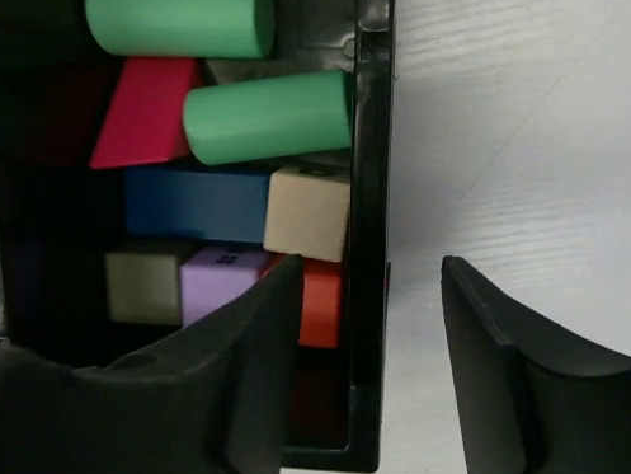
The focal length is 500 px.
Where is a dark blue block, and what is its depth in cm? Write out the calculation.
Pixel: (172, 202)
Edges: (192, 238), (197, 169)
Apparent size = √((197 - 192)² + (238 - 169)²) = 69 px
Real size ≈ 2.8 cm
Distance = focal length × real size / apparent size = 500 × 2.8 / 69 = 20.3 cm
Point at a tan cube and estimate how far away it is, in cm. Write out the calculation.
Pixel: (140, 268)
Edges: (151, 240), (151, 323)
Apparent size = 323 - 240 = 83 px
Real size ≈ 3.3 cm
Distance = focal length × real size / apparent size = 500 × 3.3 / 83 = 19.9 cm
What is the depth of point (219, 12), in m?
0.173
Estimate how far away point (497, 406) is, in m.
0.082
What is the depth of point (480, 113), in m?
0.197
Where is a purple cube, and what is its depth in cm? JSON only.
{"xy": [220, 272], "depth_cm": 19.1}
